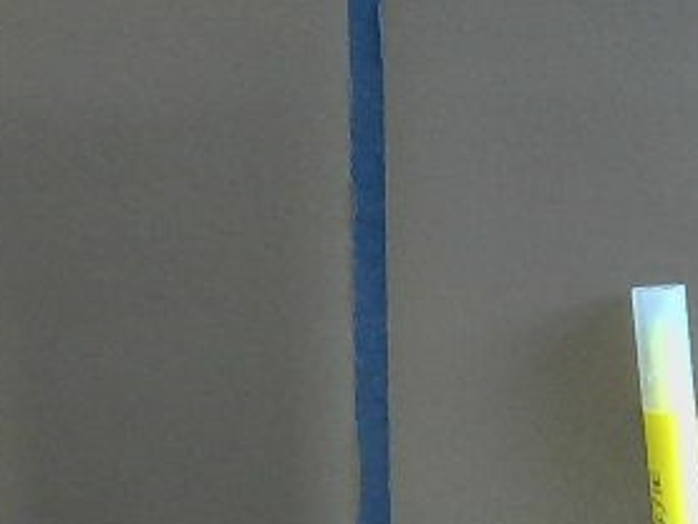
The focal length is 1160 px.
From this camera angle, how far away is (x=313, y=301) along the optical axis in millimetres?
352

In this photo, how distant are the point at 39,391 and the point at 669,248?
192 millimetres

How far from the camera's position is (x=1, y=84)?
36.0cm

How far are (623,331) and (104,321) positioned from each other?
154mm

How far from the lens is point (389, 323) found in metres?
0.349

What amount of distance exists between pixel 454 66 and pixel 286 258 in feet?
0.248

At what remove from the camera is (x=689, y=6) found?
329mm

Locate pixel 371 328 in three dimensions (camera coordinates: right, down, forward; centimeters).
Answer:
(0.7, 2.0, 35.0)

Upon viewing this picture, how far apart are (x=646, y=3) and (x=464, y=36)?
54mm

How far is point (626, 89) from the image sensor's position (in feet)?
1.094

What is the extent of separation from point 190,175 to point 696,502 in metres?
0.177

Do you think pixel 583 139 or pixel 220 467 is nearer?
pixel 583 139

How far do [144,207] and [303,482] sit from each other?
9.4 centimetres

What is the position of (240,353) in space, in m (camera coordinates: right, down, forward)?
(-0.031, 0.027, 0.356)

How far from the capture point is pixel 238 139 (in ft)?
1.152

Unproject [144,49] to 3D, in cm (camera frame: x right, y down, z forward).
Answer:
(-5.9, -6.3, 35.3)

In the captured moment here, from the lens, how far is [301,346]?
354 millimetres

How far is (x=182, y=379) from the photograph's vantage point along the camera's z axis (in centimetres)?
36.0

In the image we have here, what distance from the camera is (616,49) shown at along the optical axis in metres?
0.333
